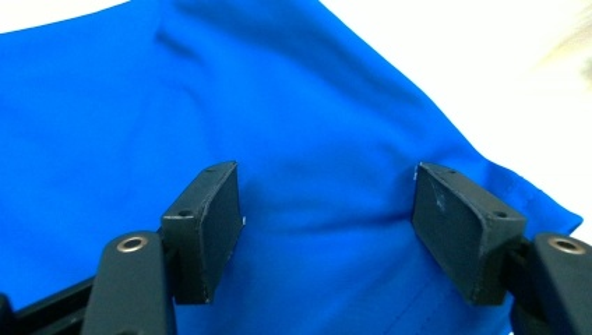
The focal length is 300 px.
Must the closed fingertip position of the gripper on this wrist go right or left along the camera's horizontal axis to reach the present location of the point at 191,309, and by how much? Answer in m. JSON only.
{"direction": "left", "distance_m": 0.041}

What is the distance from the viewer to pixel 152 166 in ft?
0.37

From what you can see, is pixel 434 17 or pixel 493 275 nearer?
pixel 493 275

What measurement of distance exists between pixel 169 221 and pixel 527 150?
0.458ft

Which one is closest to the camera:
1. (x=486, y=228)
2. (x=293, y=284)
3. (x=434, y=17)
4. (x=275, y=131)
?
(x=486, y=228)

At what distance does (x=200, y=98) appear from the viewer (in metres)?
0.12

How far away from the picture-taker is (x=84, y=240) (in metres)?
0.10

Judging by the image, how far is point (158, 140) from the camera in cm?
11.9

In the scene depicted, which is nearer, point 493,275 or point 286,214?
point 493,275

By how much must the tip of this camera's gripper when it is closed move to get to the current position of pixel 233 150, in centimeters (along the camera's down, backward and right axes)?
(-1.3, -0.1, -3.4)

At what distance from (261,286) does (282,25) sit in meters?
0.10

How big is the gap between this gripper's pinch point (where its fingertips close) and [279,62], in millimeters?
54

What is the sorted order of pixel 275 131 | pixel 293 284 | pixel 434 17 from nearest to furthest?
pixel 293 284, pixel 275 131, pixel 434 17

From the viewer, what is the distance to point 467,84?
5.64 inches

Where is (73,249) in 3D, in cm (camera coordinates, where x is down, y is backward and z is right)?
(2.6, -9.7, -7.2)

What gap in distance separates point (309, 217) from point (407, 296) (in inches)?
1.48

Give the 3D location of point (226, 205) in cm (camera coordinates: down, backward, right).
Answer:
(1.1, -8.5, -1.9)

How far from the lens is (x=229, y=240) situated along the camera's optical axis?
86 millimetres

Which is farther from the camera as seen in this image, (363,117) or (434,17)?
(434,17)

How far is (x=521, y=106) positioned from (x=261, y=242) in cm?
13.2

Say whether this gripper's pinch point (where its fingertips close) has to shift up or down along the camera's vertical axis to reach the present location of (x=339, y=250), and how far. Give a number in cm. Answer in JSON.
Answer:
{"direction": "down", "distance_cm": 2.0}

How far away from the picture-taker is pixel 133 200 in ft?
0.34

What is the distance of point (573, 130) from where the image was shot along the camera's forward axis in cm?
13.2

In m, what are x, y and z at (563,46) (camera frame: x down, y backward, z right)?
(-0.064, -0.159, 0.142)

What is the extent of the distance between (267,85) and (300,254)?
0.218ft

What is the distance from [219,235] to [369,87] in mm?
76

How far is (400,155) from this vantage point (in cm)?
10.4
